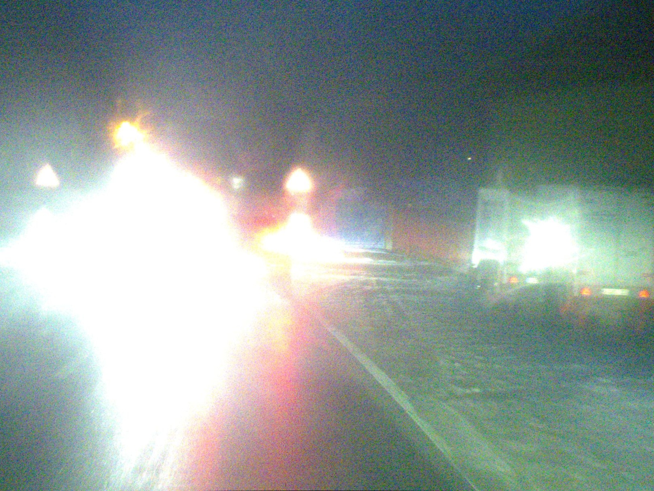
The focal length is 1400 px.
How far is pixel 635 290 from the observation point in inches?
1022

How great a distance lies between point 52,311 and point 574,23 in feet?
89.9

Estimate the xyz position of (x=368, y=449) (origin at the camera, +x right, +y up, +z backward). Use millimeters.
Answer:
(279, -1353, -9393)

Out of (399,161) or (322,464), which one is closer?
(322,464)

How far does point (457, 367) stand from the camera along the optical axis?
47.1ft

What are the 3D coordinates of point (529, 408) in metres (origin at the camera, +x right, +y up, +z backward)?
(1.55, -1.24, -10.75)

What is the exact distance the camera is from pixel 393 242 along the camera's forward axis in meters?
53.2

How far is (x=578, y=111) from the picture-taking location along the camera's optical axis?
33.0 metres

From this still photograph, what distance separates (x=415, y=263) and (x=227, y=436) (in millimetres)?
39295

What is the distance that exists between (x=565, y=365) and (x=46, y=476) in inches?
300

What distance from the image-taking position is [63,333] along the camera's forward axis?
2071 inches

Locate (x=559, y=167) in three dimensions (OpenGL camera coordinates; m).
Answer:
(5.64, 1.89, -34.01)

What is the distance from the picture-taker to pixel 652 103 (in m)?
28.6

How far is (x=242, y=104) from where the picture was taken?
52.8 metres

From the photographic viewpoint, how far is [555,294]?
85.7 feet

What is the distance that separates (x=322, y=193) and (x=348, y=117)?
3.02 meters

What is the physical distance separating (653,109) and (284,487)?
22036 millimetres

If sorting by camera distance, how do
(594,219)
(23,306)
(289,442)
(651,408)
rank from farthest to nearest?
(23,306) > (594,219) > (651,408) > (289,442)

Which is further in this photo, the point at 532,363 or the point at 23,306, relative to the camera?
the point at 23,306

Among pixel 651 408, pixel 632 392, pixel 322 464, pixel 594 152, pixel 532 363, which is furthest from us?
pixel 594 152

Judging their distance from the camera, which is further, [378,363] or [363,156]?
[363,156]

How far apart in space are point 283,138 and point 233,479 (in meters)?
44.9

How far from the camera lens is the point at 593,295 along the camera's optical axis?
25784 millimetres
